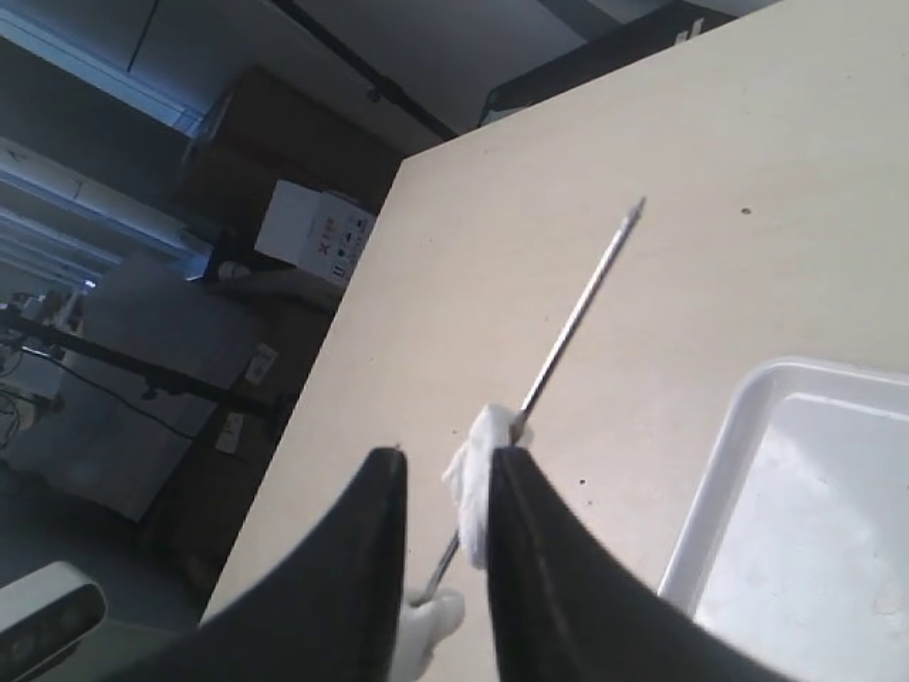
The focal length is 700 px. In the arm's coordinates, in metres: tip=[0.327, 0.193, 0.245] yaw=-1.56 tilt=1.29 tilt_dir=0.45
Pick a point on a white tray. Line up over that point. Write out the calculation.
White tray: at (790, 561)
Where the gripper would land: right of the picture
Error right in the picture ≈ -0.082 m
Error up in the picture ≈ 0.072 m
Picture right, in the arm's axes = (cos(yaw), sin(yaw)) = (cos(-1.56), sin(-1.56)) = (0.011, -1.000)
Picture up, in the arm's axes = (-sin(yaw), cos(yaw)) = (1.000, 0.011)
Move = error right · picture right + error up · picture up = -0.082 · (0.011, -1.000) + 0.072 · (1.000, 0.011) = (0.071, 0.083) m
Goal = tip + move = (0.327, 0.193) + (0.071, 0.083) = (0.398, 0.276) m
Length of the move = √(0.071² + 0.083²) = 0.109 m
Lined up before the move (within 0.02 m)? 0.109 ≥ 0.02, so no
